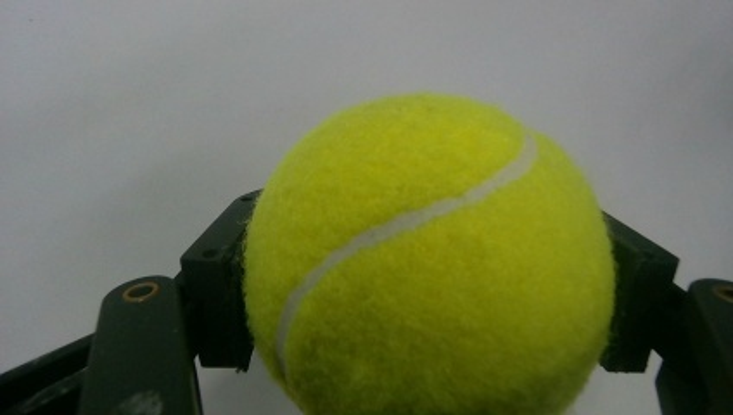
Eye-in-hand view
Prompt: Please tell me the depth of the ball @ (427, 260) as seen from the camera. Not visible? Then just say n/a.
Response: 4.9 centimetres

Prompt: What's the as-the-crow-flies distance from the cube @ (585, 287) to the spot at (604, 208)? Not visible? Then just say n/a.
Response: n/a

